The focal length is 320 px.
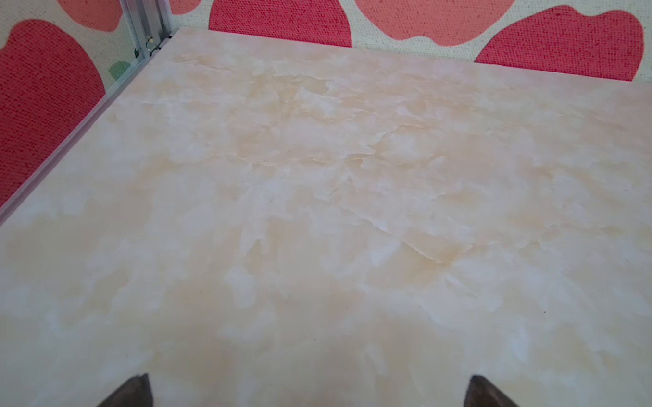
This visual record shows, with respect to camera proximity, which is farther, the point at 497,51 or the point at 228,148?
the point at 497,51

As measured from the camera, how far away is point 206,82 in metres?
0.306

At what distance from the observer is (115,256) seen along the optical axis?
18.3 cm

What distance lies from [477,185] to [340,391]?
0.570 feet

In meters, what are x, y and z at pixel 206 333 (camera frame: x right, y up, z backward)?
(-0.061, -0.062, -0.161)

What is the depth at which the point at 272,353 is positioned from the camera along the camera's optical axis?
6.26 inches

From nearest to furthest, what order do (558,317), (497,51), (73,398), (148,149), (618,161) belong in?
(73,398) < (558,317) < (148,149) < (618,161) < (497,51)

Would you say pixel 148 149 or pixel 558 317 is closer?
pixel 558 317

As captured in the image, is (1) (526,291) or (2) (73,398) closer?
(2) (73,398)

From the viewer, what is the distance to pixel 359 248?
20.4cm

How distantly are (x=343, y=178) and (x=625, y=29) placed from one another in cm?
38.4

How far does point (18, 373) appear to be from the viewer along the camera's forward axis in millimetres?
141

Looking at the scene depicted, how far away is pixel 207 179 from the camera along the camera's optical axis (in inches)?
8.98

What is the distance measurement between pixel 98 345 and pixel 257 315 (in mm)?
78

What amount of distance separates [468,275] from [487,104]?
19.2cm

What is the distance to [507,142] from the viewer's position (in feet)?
0.942

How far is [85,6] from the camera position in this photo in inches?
12.28

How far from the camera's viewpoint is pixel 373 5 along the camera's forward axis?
38.3 cm

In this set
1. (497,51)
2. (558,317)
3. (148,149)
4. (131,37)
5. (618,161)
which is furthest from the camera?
(497,51)

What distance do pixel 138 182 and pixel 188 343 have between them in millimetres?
120

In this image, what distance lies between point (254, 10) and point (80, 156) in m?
0.268

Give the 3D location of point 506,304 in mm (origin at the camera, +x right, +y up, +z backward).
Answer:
(102, -54, -190)

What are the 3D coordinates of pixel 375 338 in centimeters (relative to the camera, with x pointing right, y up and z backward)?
(2.5, -6.6, -17.0)
